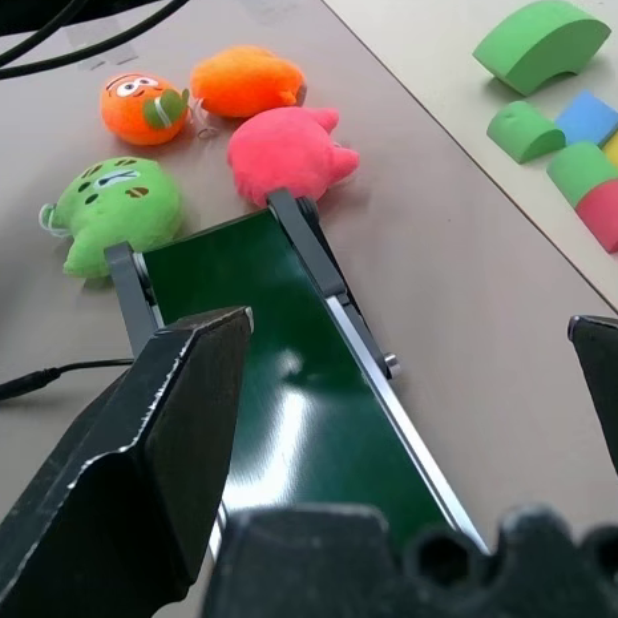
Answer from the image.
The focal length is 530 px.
How wide is the toy, so I know how far to open the claw? Answer in a sentence.
Answer: The real width of the toy is roughly 75 millimetres.
What depth does the camera see the toy at? Answer in a sentence.
Answer: The toy appears at a camera distance of 428 millimetres.
Could you work out the distance between the toy and the plain orange plush? Answer in a sentence.
Answer: The estimated distance from the plain orange plush to the toy is 87 millimetres.
From the camera, how far is the plain orange plush? Answer in a sentence.
Answer: The distance from the camera to the plain orange plush comes out to 453 millimetres.
